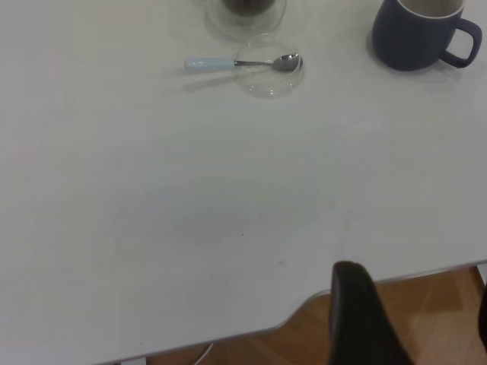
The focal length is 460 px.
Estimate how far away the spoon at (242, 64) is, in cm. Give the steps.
True size ≈ 14.8 cm
Endpoints: (185, 67), (302, 62)
Size in the image = √((302 - 185)² + (67 - 62)²) = 117 px
Depth = focal length × true size / size in the image = 460 × 14.8 / 117 = 58.2 cm
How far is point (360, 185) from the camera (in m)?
0.522
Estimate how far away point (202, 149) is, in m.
0.539
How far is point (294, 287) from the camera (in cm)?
47.2
